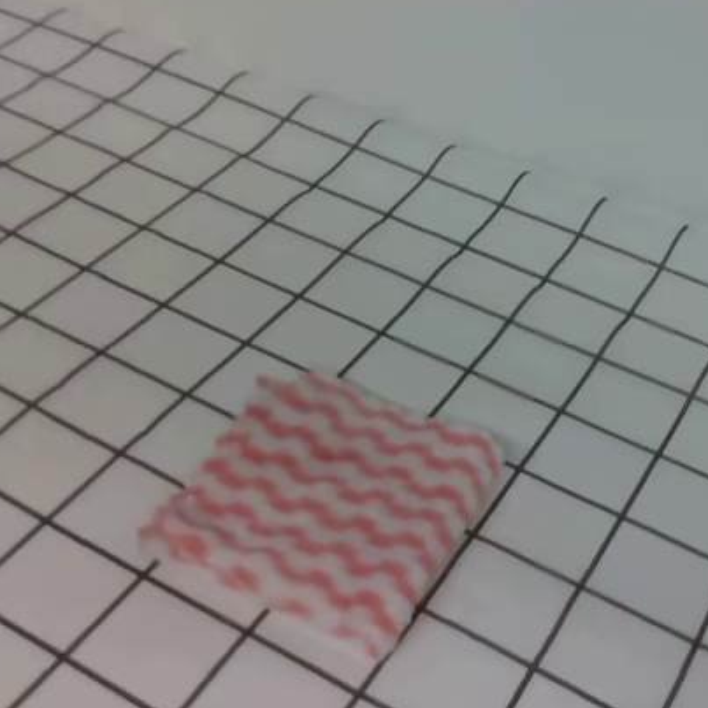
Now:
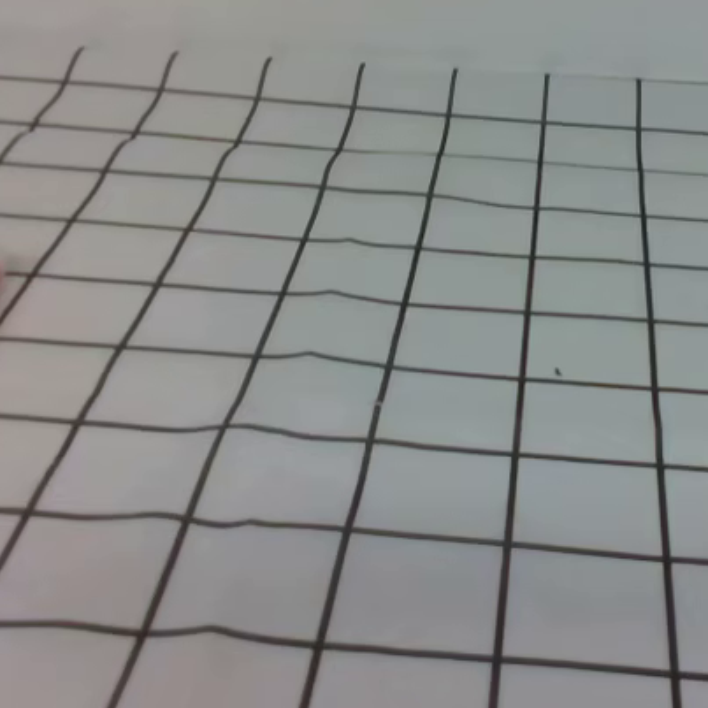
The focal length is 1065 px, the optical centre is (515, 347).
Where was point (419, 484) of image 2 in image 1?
out of view
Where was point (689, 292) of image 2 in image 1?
out of view
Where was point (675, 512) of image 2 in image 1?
out of view
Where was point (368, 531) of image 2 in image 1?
out of view
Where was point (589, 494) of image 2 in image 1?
out of view
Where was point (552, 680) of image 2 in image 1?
out of view
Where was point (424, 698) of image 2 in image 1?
out of view
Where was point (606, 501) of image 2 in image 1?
out of view
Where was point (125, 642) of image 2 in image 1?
out of view
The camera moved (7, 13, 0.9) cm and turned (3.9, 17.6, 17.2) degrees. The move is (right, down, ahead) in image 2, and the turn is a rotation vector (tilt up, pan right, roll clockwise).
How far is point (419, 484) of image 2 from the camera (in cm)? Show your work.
In image 1: out of view, so can't triangulate
Estimated depth ≈ 34.2 cm
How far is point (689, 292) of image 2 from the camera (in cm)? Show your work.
In image 1: out of view, so can't triangulate
Estimated depth ≈ 43.9 cm
